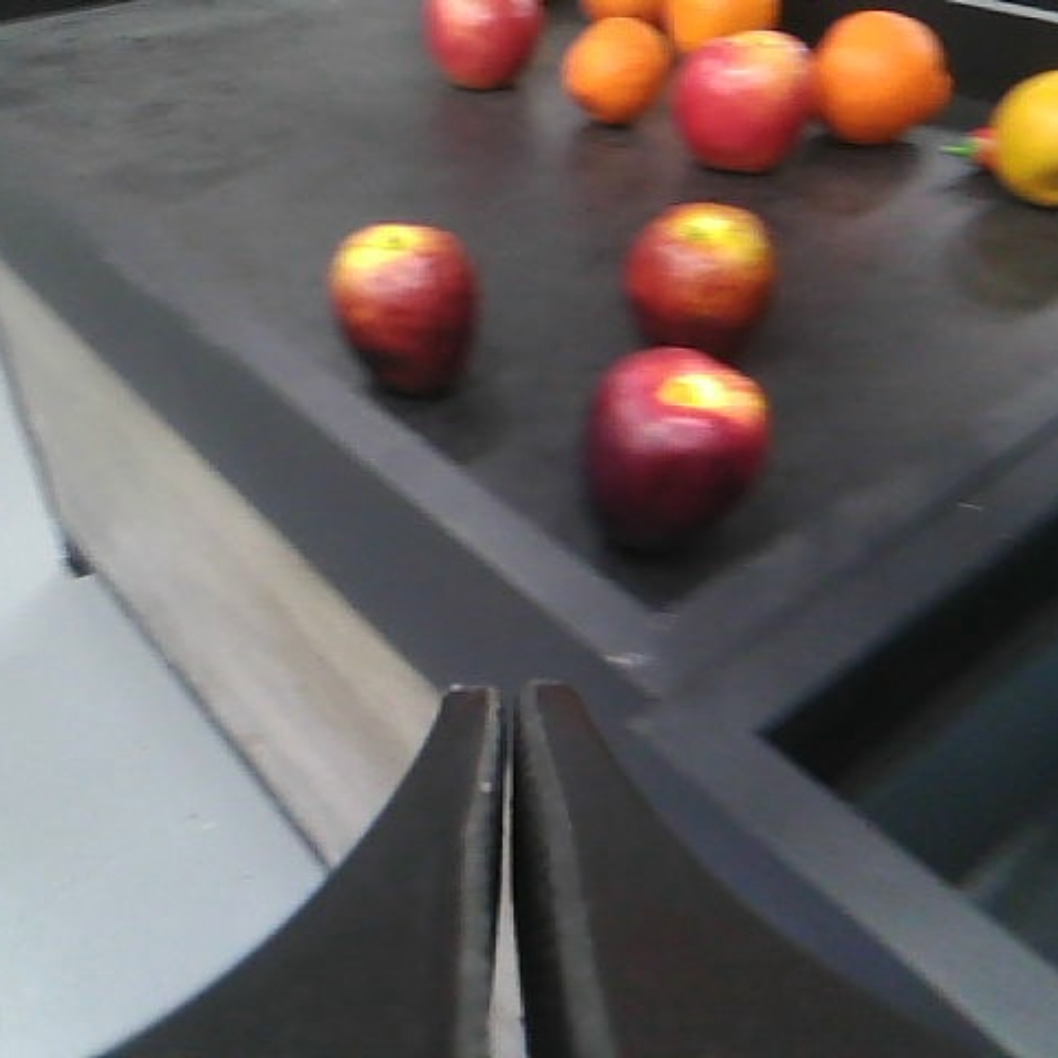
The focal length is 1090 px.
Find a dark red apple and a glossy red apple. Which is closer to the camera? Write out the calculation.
Dark red apple: at (746, 93), depth ≈ 75.1 cm
Glossy red apple: at (675, 430), depth ≈ 41.1 cm
Depths: 41.1 < 75.1
Closer to the camera: glossy red apple
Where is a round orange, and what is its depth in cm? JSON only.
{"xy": [878, 65], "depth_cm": 78.4}
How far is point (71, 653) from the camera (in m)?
1.40
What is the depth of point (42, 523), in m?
1.61
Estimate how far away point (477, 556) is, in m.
0.36
